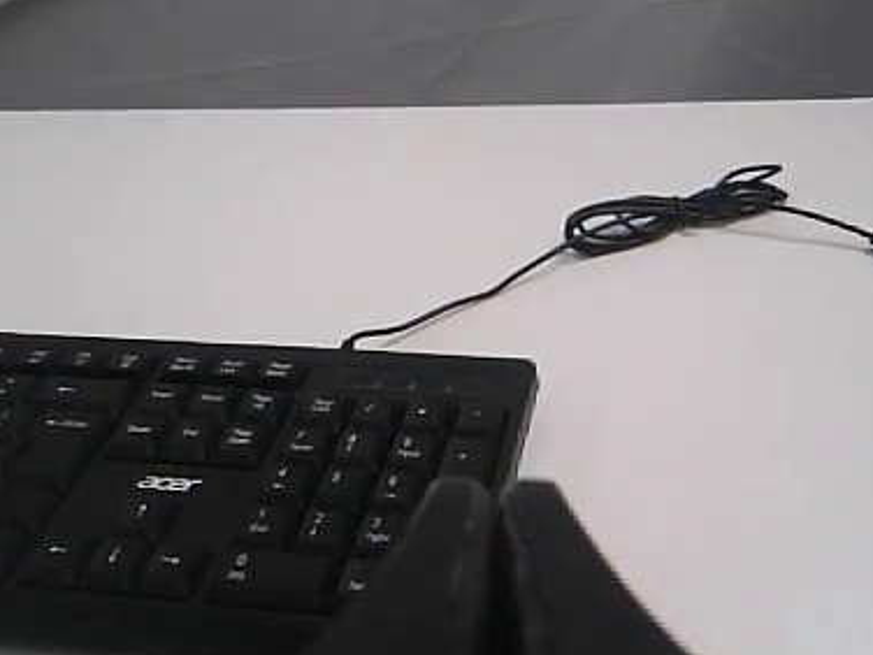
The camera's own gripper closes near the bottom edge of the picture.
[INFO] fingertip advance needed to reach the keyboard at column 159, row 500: 234 millimetres.
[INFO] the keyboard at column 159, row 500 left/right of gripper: Left.
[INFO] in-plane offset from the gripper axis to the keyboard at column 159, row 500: 105 millimetres to the left / 121 millimetres down.
